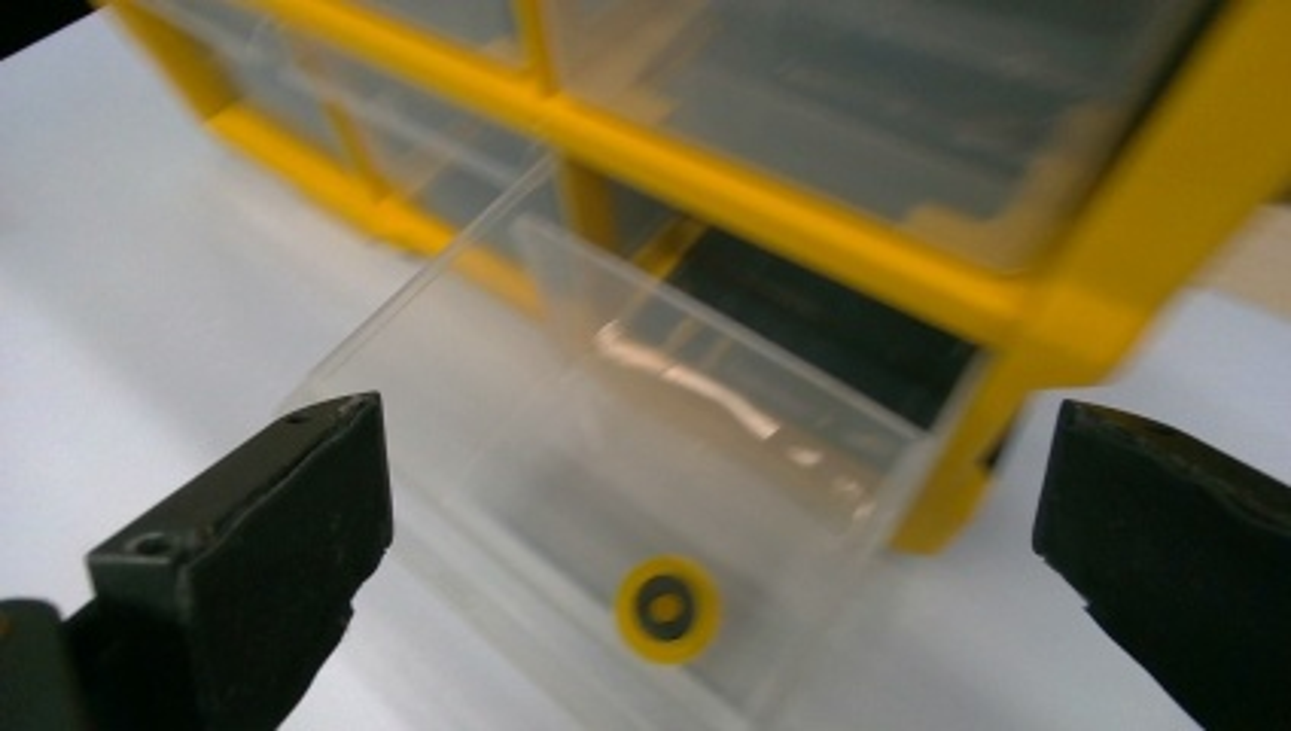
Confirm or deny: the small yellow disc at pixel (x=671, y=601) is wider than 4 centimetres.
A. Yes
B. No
B

